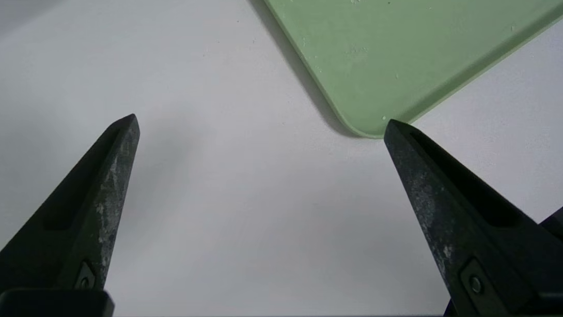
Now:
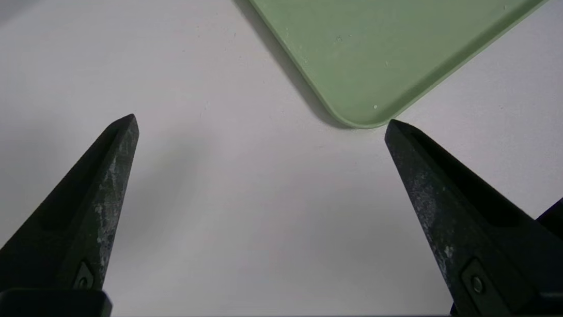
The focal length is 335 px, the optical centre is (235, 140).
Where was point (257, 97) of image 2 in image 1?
[271, 103]
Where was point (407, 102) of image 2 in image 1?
[417, 113]
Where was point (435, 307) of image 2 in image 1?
[432, 307]
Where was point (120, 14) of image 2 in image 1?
[142, 16]
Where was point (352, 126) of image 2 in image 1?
[361, 135]
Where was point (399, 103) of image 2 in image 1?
[409, 114]
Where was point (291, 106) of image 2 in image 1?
[304, 113]
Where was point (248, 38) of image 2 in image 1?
[265, 45]
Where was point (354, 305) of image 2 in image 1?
[354, 304]
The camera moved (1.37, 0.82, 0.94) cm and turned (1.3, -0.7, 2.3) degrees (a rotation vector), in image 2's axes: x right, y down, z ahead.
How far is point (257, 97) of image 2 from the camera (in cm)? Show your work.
Match in image 1: (271, 103)
Lens distortion: small
With the camera's turn undone = (271, 103) rotated by (-1.3, 0.7, -2.3) degrees = (274, 109)
Shift in x = 274 − 257 = 17 px
Pixels from centre = 274 − 235 = 39 px
Depth = (focal length × move right − pixels from centre × move ahead) ÷ shift = (335 × 1.37 − 39 × 0.94) ÷ 17 = (458.95 − 36.66) ÷ 17 = 422.29 ÷ 17 = 24.8 cm
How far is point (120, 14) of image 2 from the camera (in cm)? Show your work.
Match in image 1: (142, 16)
Lens distortion: small
With the camera's turn undone = (142, 16) rotated by (-1.3, 0.7, -2.3) degrees = (142, 29)
Shift in x = 142 − 120 = 22 px
Pixels from centre = 142 − 235 = -93 px
Depth = (focal length × move right − pixels from centre × move ahead) ÷ shift = (335 × 1.37 − (-93) × 0.94) ÷ 22 = (458.95 − (-87.42)) ÷ 22 = 546.37 ÷ 22 = 24.8 cm
